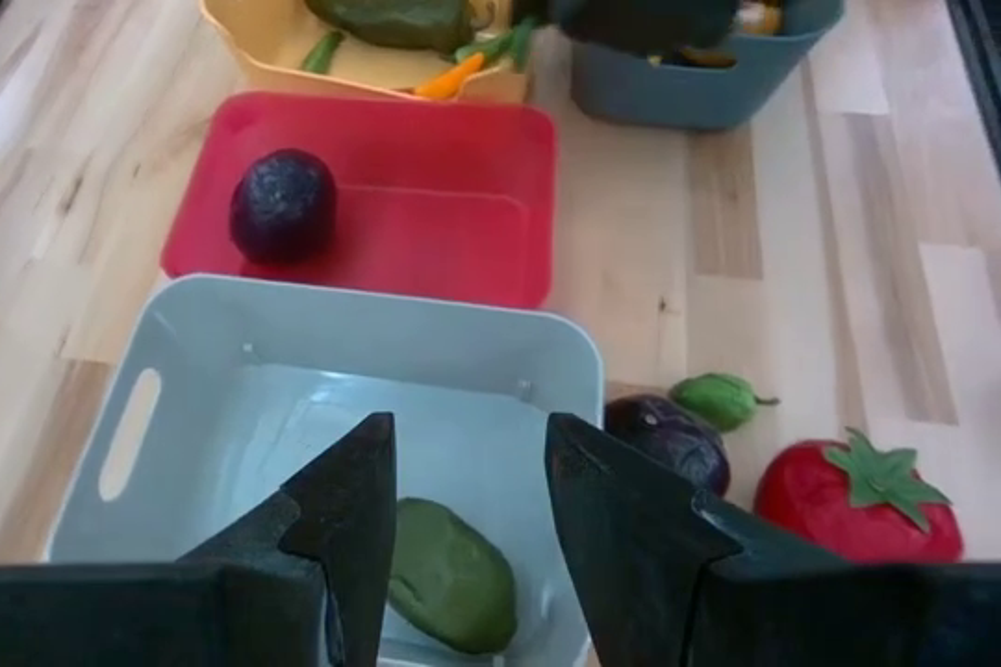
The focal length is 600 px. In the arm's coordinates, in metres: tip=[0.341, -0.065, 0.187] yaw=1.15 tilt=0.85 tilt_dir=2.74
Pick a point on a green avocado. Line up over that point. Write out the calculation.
Green avocado: at (453, 584)
Where the gripper would land: (452, 565)
Error right in the image ≈ 0.000 m
Error up in the image ≈ -0.008 m
Image right, in the arm's axes = (cos(yaw), sin(yaw)) = (cos(1.15), sin(1.15)) = (0.408, 0.913)
Image up, in the arm's axes = (-sin(yaw), cos(yaw)) = (-0.913, 0.408)
Move = error right × image right + error up × image up = 0.000 × (0.408, 0.913) + (-0.008) × (-0.913, 0.408) = (0.007, -0.003) m
Goal = tip + move = (0.341, -0.065) + (0.007, -0.003) = (0.348, -0.068) m
Distance to move = √(0.007² + (-0.003)²) = 0.008 m
Lined up before moving (within 0.02 m)? 0.008 < 0.02, so yes
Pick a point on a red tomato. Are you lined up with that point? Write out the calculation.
Red tomato: at (868, 534)
Where the gripper would land: (452, 565)
Error right in the image ≈ 0.155 m
Error up in the image ≈ 0.006 m
Image right, in the arm's axes = (cos(yaw), sin(yaw)) = (cos(1.15), sin(1.15)) = (0.408, 0.913)
Image up, in the arm's axes = (-sin(yaw), cos(yaw)) = (-0.913, 0.408)
Move = error right × image right + error up × image up = 0.155 × (0.408, 0.913) + 0.006 × (-0.913, 0.408) = (0.058, 0.144) m
Goal = tip + move = (0.341, -0.065) + (0.058, 0.144) = (0.399, 0.079) m
Distance to move = √(0.058² + 0.144²) = 0.155 m
Lined up (within 0.02 m)? 0.155 ≥ 0.02, so no
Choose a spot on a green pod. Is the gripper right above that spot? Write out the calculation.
Green pod: at (716, 397)
Where the gripper would land: (452, 565)
Error right in the image ≈ 0.131 m
Error up in the image ≈ 0.079 m
Image right, in the arm's axes = (cos(yaw), sin(yaw)) = (cos(1.15), sin(1.15)) = (0.408, 0.913)
Image up, in the arm's axes = (-sin(yaw), cos(yaw)) = (-0.913, 0.408)
Move = error right × image right + error up × image up = 0.131 × (0.408, 0.913) + 0.079 × (-0.913, 0.408) = (-0.019, 0.152) m
Goal = tip + move = (0.341, -0.065) + (-0.019, 0.152) = (0.322, 0.087) m
Distance to move = √((-0.019)² + 0.152²) = 0.153 m
Lined up (within 0.02 m)? 0.153 ≥ 0.02, so no
